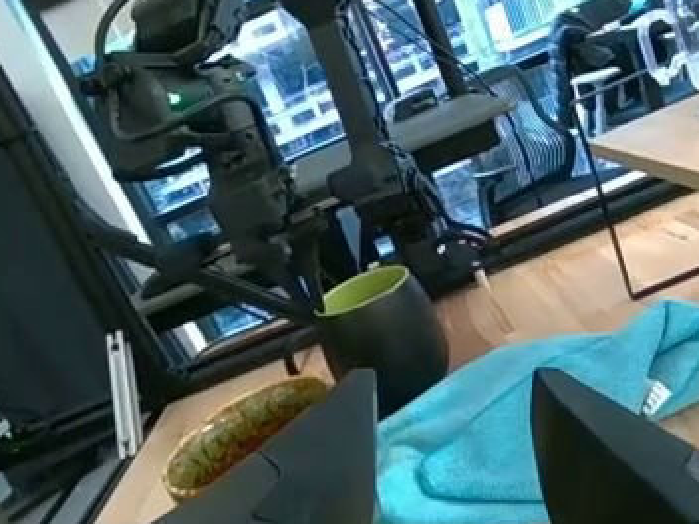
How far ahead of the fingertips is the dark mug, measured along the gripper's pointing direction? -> 14 inches
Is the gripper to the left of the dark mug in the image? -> no
